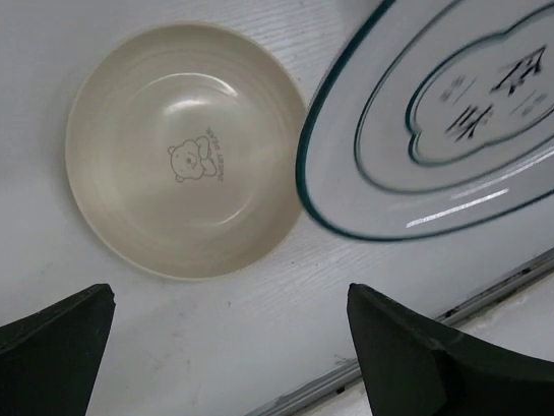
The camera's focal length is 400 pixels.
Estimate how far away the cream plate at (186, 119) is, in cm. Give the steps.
True span ~ 19.6 cm
Edge pixels: (178, 277), (191, 23)
Span in pixels = sqrt((191 - 178)**2 + (277 - 23)**2) = 254 px
Distance = focal length * true span / span in pixels = 400 * 19.6 / 254 = 30.9 cm
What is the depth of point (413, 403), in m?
0.09
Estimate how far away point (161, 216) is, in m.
0.33
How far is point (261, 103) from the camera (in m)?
0.34
